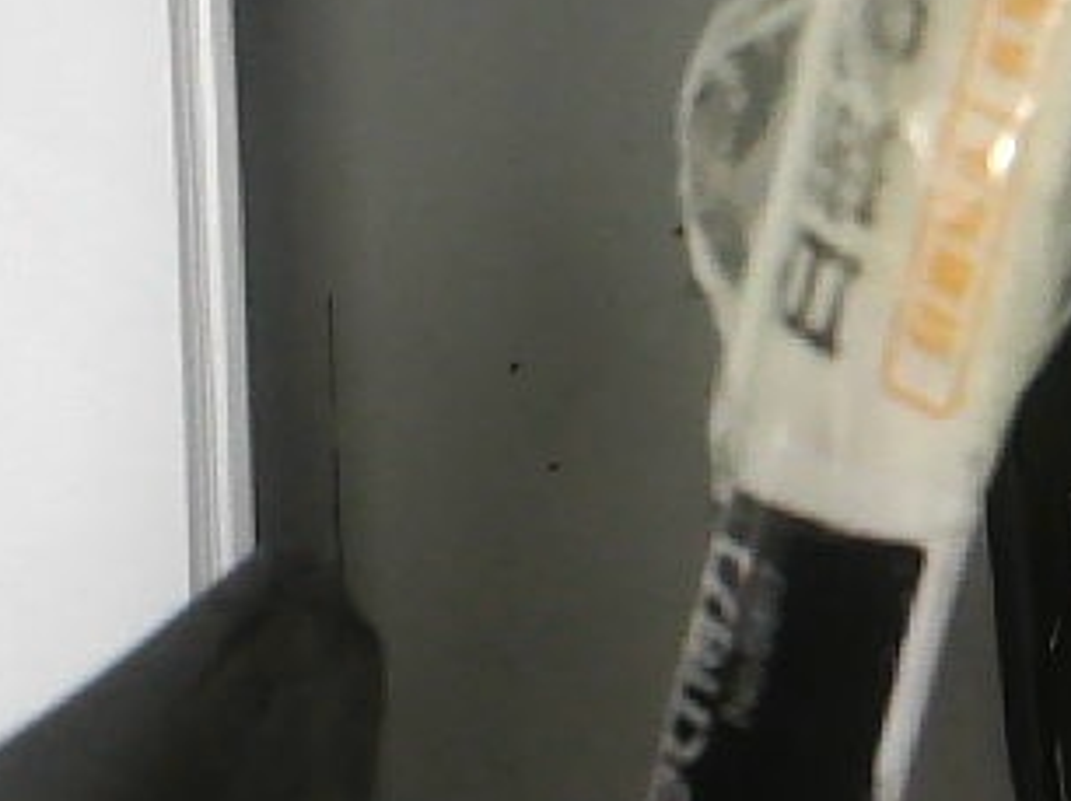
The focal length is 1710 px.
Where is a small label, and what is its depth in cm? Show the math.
Pixel: (764, 785)
Edges: (662, 738), (874, 783)
Size in pixels = √((874 − 662)² + (783 − 738)²) = 217 px
True size ≈ 1.3 cm
Depth = focal length × true size / size in pixels = 1710 × 1.3 / 217 = 10.2 cm
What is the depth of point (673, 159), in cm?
109.3
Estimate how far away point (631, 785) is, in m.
1.05
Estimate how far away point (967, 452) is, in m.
0.10
